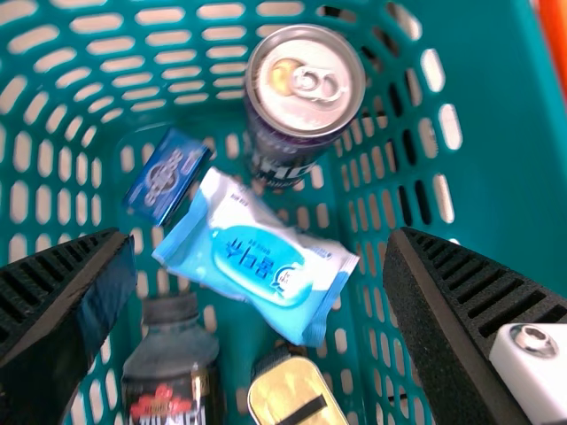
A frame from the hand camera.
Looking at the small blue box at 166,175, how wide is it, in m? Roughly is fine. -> 0.04
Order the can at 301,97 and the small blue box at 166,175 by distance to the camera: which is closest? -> can
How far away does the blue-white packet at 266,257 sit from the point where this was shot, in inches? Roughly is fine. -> 10
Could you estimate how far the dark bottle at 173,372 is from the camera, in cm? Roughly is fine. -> 23
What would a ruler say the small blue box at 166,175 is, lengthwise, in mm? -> 76
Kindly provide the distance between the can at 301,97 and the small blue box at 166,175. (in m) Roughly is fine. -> 0.16
